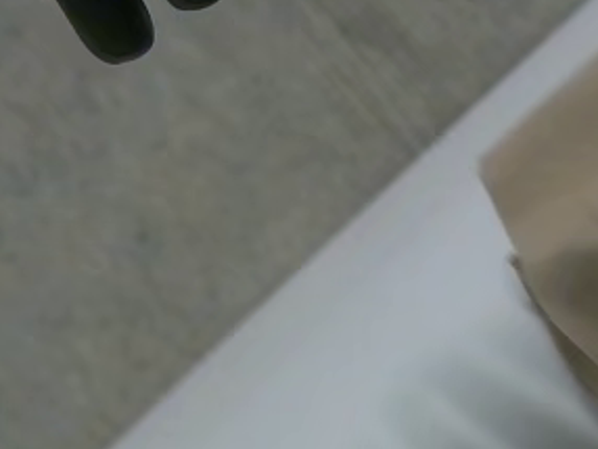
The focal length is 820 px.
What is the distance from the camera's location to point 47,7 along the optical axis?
0.61 meters

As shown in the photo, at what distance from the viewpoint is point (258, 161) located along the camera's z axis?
2.131 feet

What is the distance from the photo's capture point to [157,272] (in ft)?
2.10

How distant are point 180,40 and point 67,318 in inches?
8.66

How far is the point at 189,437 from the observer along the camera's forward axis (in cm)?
57.2

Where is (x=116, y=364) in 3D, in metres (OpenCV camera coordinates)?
(-0.134, 0.105, 0.641)

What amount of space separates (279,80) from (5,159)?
20.2 centimetres

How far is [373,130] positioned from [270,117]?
0.271ft

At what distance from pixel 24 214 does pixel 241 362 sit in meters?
0.19

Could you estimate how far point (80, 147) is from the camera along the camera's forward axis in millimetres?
623

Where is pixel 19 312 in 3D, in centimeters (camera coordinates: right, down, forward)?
(-19.6, 6.4, 62.5)

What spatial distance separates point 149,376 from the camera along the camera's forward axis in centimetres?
64.6

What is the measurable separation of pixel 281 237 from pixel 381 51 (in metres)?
0.17

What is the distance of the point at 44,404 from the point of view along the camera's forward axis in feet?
2.08

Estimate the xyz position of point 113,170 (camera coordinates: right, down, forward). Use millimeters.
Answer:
(-132, -39, 629)

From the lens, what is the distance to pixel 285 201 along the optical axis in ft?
2.15

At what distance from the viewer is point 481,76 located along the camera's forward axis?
0.68 metres
